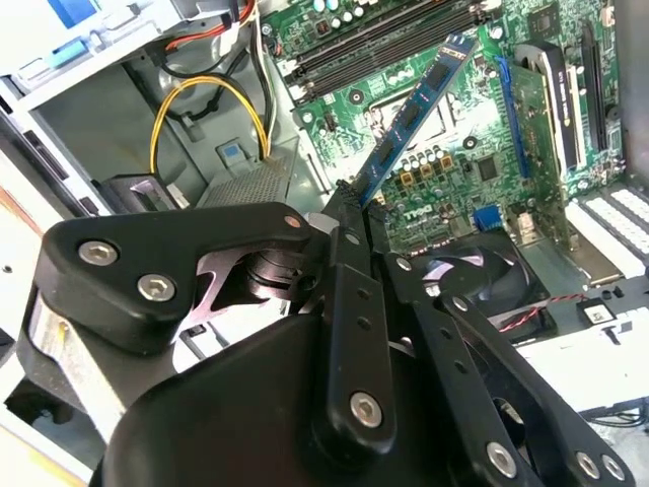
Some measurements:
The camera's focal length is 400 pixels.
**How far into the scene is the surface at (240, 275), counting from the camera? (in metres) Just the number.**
0.110

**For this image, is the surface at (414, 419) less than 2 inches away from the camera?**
No

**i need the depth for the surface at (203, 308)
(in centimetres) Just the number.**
9.5

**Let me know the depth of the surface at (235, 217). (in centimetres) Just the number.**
10.3

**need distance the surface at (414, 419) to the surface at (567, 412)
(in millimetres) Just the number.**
40

